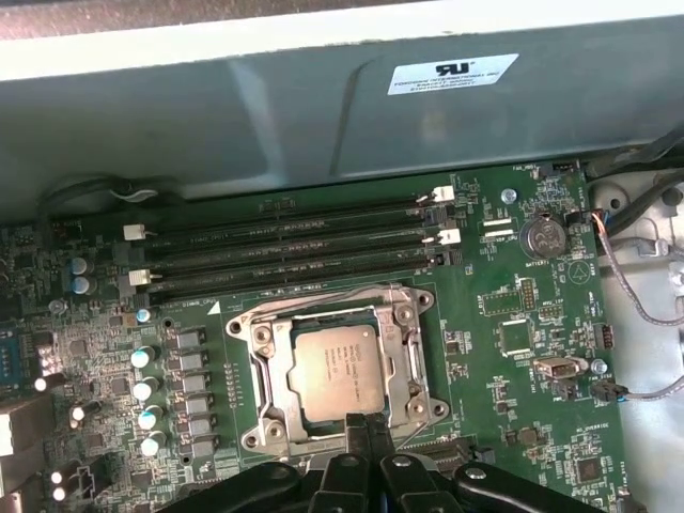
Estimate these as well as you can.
**Work out how far the chip at pixel (x=336, y=376) is from the camera's viewpoint. [meters] Just the number.**
0.201

**Is the chip at pixel (x=336, y=376)'s width bigger than 0.03 meters?**
yes

**Please tell me the depth of the green motherboard as seen from the camera. [meters] Just the number.**
0.205

